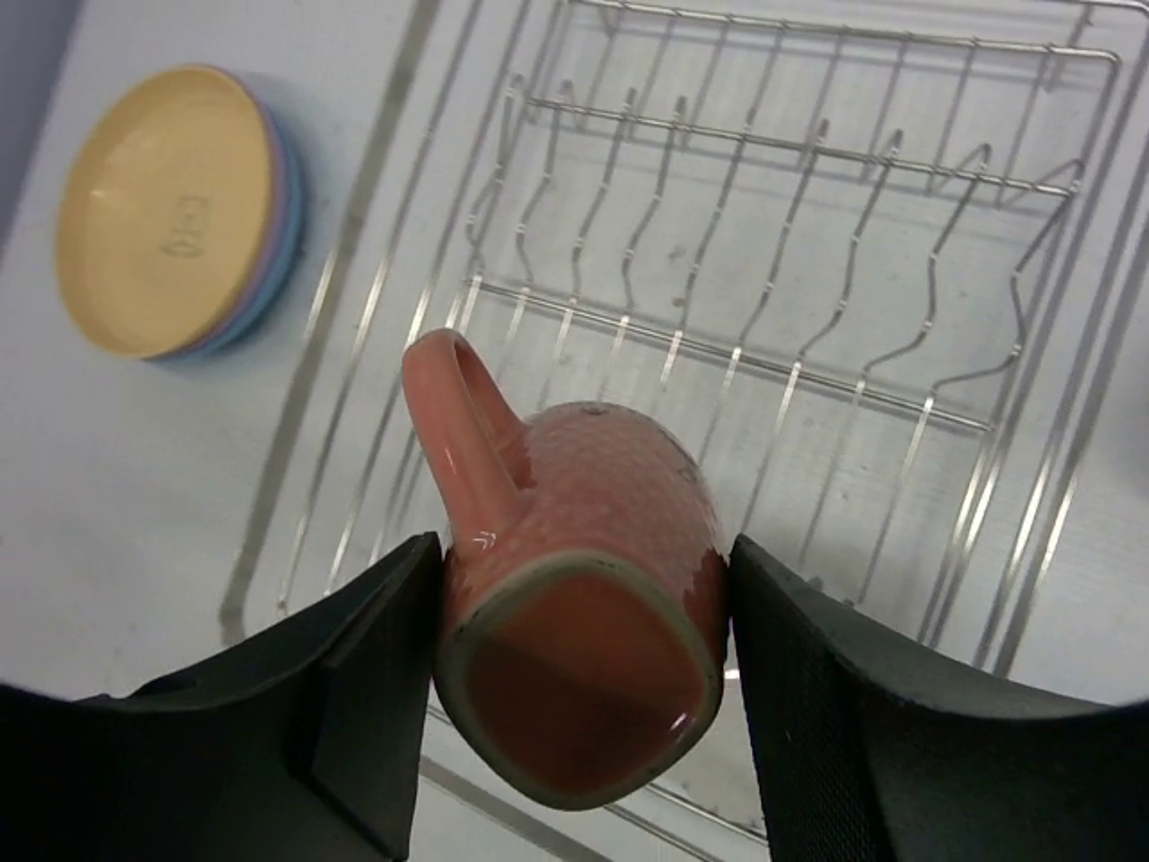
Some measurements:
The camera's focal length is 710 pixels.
What is the longest dimension of the pink mug? [mm]
Roughly 82 millimeters.
Would a 30 millimeters slot accommodate the pink mug widthwise? True or false?
False.
Along the viewing direction, how far away is the yellow plate? [mm]
Roughly 484 millimeters.
Estimate how far from the lens the dish rack is. [mm]
Roughly 365 millimeters.
